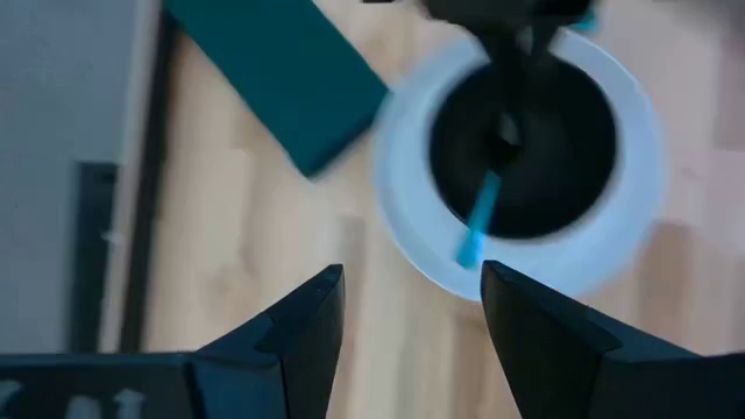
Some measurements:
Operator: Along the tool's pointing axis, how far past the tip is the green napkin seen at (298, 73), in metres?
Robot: 0.305
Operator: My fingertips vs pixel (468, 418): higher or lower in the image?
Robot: higher
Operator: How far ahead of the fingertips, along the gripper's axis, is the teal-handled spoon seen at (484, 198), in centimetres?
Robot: 21.4
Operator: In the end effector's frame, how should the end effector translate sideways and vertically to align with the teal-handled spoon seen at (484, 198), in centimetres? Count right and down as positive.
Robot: (8.3, 4.3)
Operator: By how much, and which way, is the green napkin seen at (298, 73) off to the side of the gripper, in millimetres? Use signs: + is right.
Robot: -89
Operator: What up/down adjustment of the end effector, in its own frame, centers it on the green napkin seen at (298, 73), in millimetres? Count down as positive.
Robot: -59
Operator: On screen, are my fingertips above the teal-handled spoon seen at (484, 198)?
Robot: no
